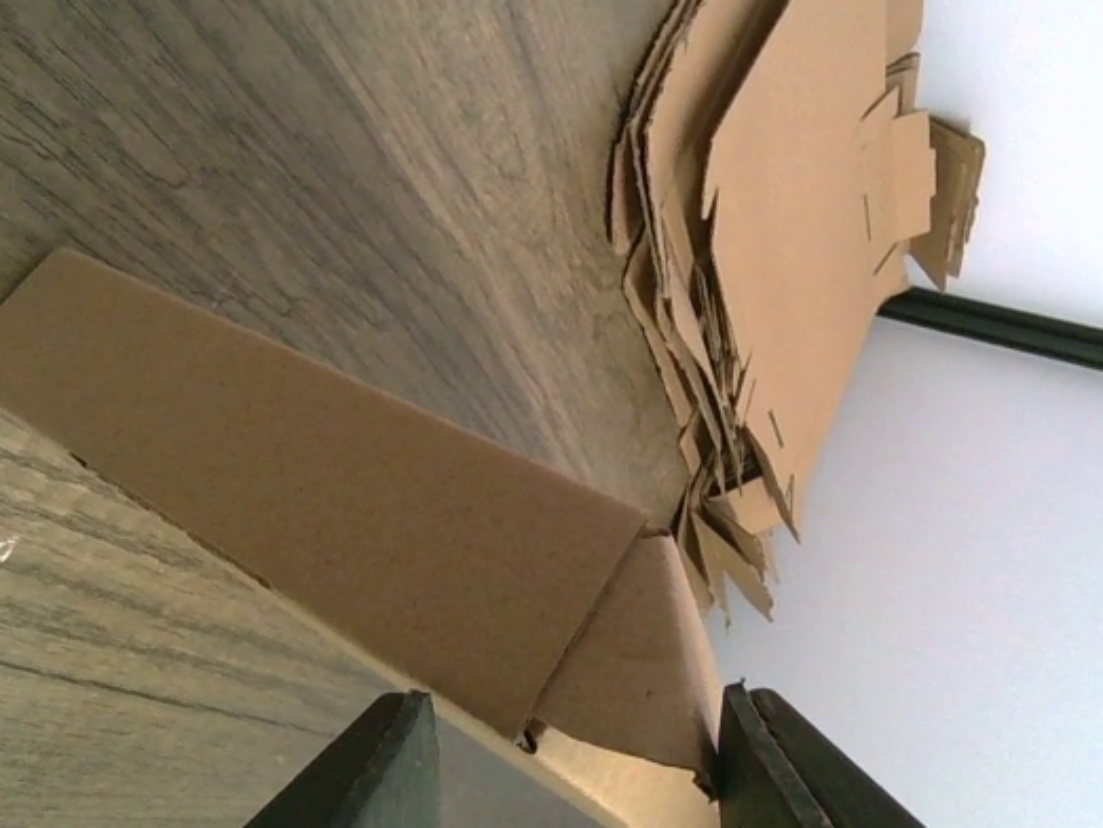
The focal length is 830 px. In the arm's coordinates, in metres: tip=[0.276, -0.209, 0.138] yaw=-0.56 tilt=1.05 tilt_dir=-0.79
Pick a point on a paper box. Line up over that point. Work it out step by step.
Paper box: pixel (501, 588)
Spot straight below the gripper: (577, 737)
Error right in the picture ≈ 0.007 m (measured parallel to the ground, though from here the point appears left of the landing spot)
Error up in the picture ≈ 0.010 m
Picture right, in the arm's axes = (cos(yaw), sin(yaw)) = (cos(-0.56), sin(-0.56)) = (0.847, -0.531)
Picture up, in the arm's axes = (-sin(yaw), cos(yaw)) = (0.531, 0.847)
Move = error right · picture right + error up · picture up = 0.007 · (0.847, -0.531) + 0.010 · (0.531, 0.847) = (0.011, 0.005) m
New position = tip + move = (0.276, -0.209) + (0.011, 0.005) = (0.287, -0.204) m
Length of the move = √(0.011² + 0.005²) = 0.012 m
Lined up to begin with (within 0.02 m)? 0.012 < 0.02, so yes
